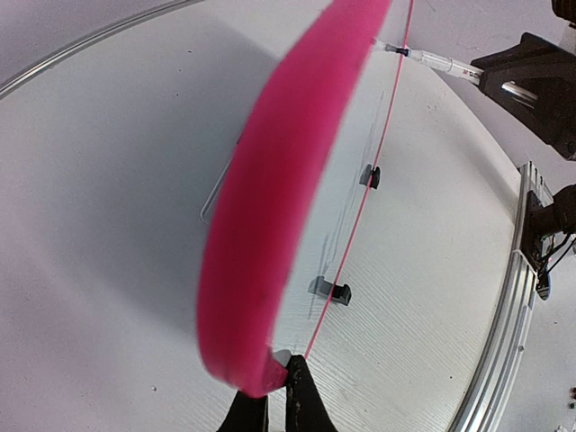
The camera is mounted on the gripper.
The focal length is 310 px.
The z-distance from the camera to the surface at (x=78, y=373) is 7.8 in.
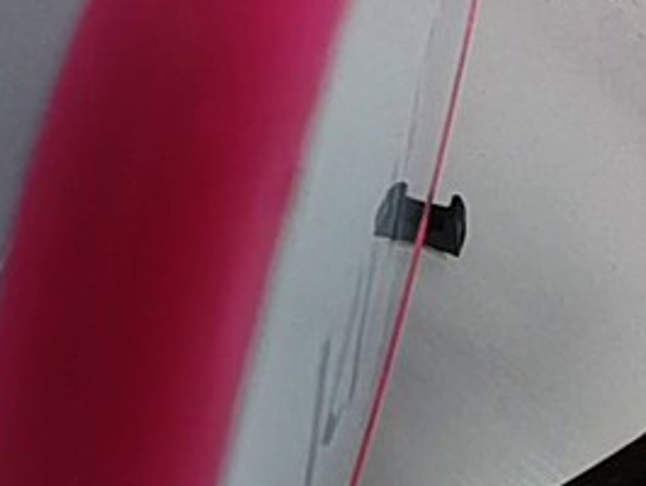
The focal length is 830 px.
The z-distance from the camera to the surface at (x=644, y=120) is 18.8 in.
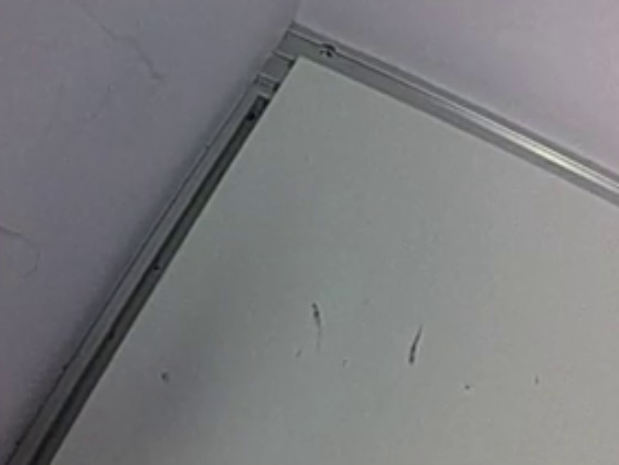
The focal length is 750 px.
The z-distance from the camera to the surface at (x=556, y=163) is 22.3 in.
